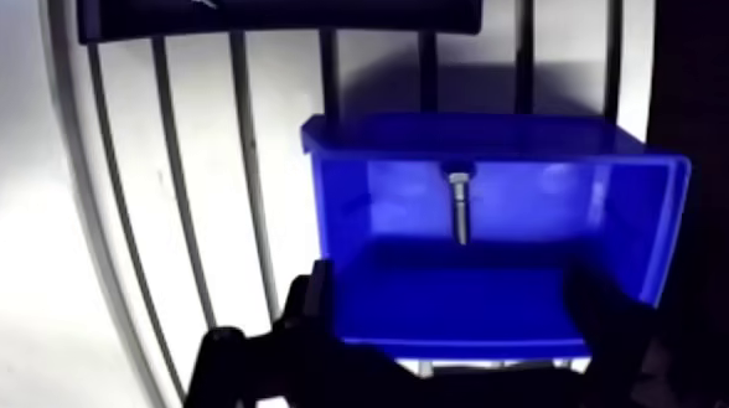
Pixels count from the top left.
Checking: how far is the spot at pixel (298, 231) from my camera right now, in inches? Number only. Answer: 11.0
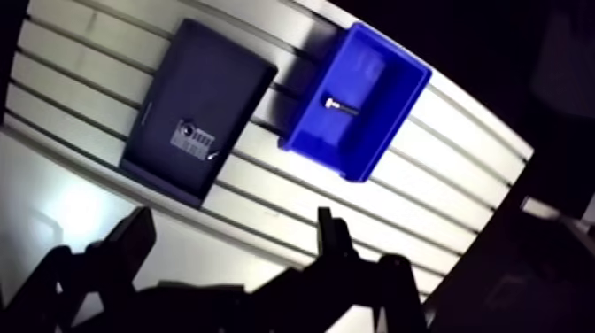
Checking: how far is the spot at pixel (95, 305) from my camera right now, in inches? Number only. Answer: 20.6
